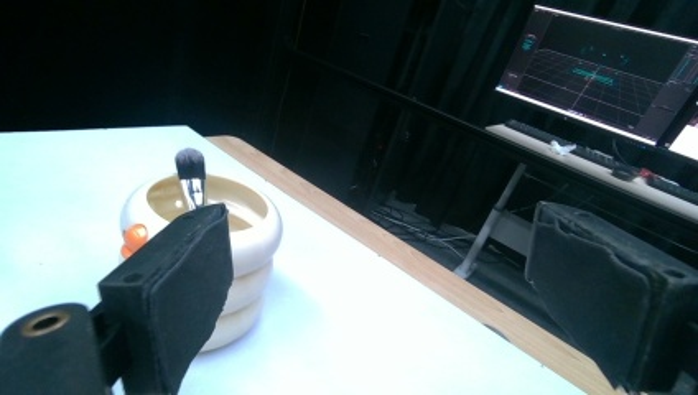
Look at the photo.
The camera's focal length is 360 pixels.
Estimate how far from the lens point [488, 27] is.
~1.84 meters.
How far from point [466, 262] is point [619, 331]?
~1.74 meters.
So how far is point [488, 27] from point [144, 104]?
~1.66 meters.
